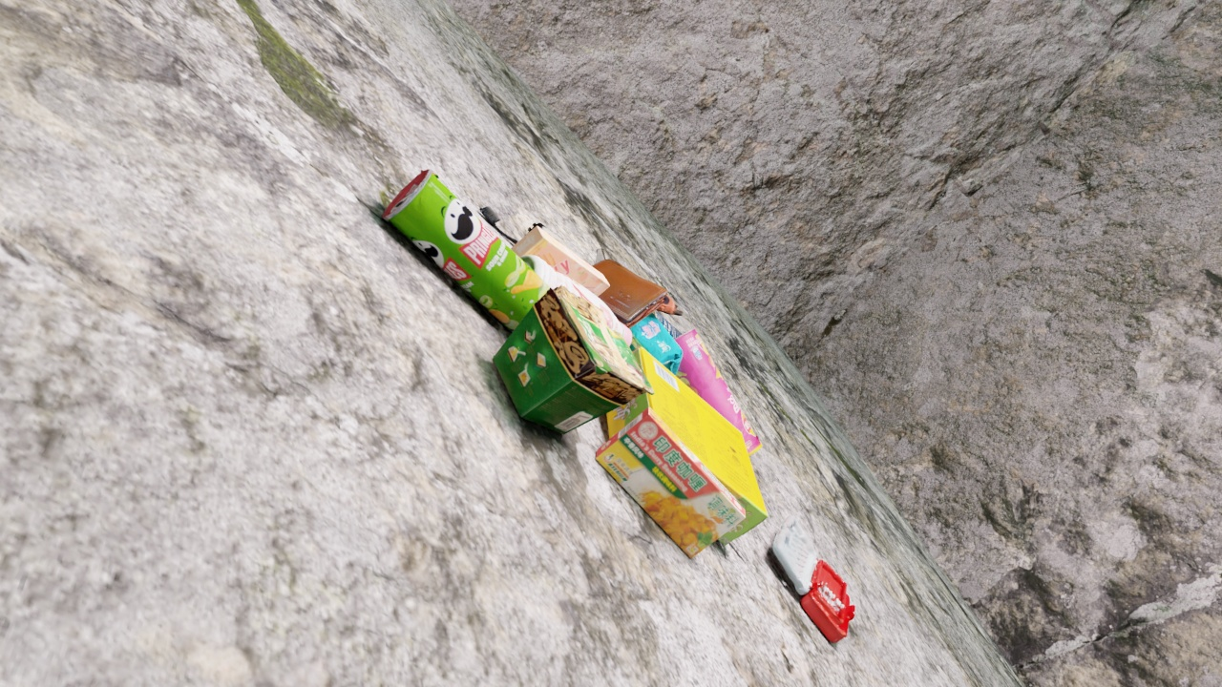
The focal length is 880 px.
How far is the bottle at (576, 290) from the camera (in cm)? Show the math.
Edges: (523, 256), (632, 333)
True size across the line of sight ≈ 16.8 cm
Apparent size = sqrt((632 - 523)^2 + (333 - 256)^2) = 133 px
Distance = focal length * true size / apparent size = 880 * 16.8 / 133 = 111.2 cm
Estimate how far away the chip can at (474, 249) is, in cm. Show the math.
Edges: (401, 188), (532, 307)
True size across the line of sight ≈ 19.2 cm
Apparent size = sqrt((532 - 401)^2 + (307 - 188)^2) = 177 px
Distance = focal length * true size / apparent size = 880 * 19.2 / 177 = 95.5 cm
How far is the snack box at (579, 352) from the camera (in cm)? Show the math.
Edges: (548, 290), (609, 412)
True size across the line of sight ≈ 13.5 cm
Apparent size = sqrt((609 - 548)^2 + (412 - 290)^2) = 136 px
Distance = focal length * true size / apparent size = 880 * 13.5 / 136 = 87.4 cm
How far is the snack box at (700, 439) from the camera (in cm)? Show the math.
Edges: (640, 347), (730, 541)
True size across the line of sight ≈ 25.7 cm
Apparent size = sqrt((730 - 640)^2 + (541 - 347)^2) = 214 px
Distance = focal length * true size / apparent size = 880 * 25.7 / 214 = 105.7 cm
